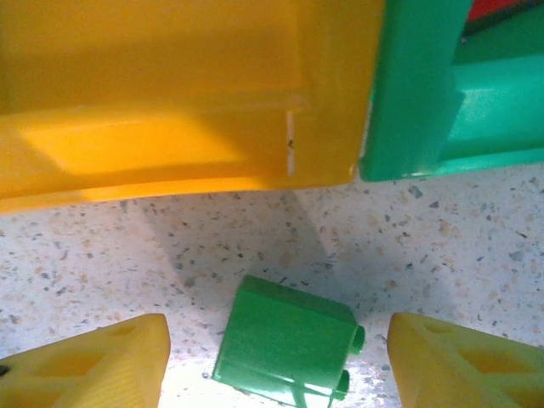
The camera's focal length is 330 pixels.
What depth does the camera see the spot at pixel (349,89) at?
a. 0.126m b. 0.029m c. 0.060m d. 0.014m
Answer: c.
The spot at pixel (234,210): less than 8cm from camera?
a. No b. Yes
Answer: a.
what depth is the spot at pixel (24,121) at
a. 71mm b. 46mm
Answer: a.
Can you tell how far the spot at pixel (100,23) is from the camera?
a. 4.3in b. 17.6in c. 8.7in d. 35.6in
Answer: a.
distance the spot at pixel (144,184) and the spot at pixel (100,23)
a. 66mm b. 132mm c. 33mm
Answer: a.
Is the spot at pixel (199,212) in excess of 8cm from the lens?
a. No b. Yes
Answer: b.
